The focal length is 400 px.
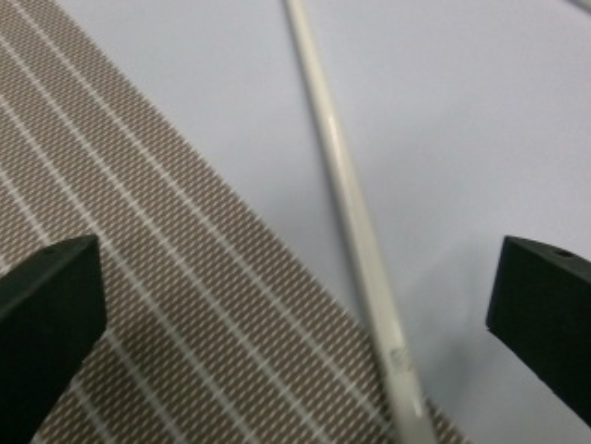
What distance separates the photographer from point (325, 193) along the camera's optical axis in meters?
0.12

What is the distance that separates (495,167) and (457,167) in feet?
0.04

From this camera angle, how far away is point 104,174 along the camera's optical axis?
11.9 cm

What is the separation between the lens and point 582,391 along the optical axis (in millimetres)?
72

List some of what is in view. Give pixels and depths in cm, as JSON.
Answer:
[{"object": "striped placemat", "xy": [54, 185], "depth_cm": 11.6}, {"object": "chopstick", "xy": [349, 213], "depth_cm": 12.0}]

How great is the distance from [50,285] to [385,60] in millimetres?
131

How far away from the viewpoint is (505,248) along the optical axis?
0.09 meters

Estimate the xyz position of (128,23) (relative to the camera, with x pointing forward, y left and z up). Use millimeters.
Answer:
(148, 64, 76)

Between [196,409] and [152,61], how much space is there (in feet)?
0.38

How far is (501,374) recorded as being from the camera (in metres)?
0.10

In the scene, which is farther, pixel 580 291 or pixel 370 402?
pixel 370 402

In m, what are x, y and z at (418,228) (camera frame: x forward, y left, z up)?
(0.120, -0.035, -0.002)

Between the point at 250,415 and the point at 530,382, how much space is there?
0.229ft

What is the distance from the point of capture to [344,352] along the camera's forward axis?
0.336 feet

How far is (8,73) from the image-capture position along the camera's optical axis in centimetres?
13.3

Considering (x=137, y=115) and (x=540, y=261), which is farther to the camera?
(x=137, y=115)

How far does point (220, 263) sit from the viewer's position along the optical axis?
110 millimetres

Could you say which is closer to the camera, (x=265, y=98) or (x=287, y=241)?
(x=287, y=241)
